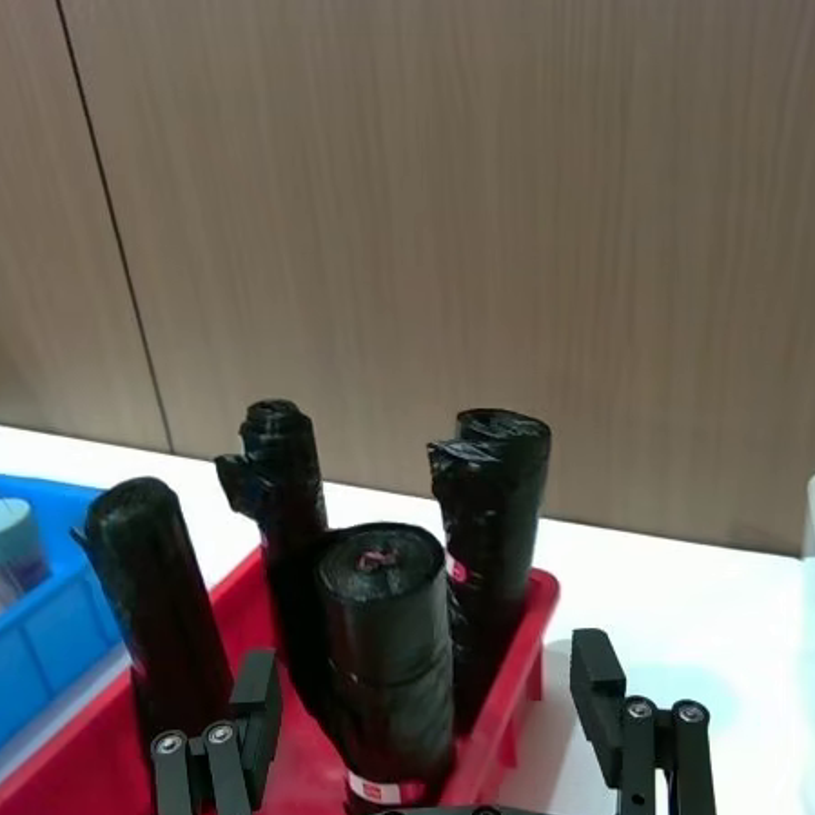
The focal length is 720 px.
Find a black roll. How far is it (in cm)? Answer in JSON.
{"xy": [382, 576], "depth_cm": 23.1}
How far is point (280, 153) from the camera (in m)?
0.524
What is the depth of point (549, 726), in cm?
37.5
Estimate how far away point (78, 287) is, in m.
0.670
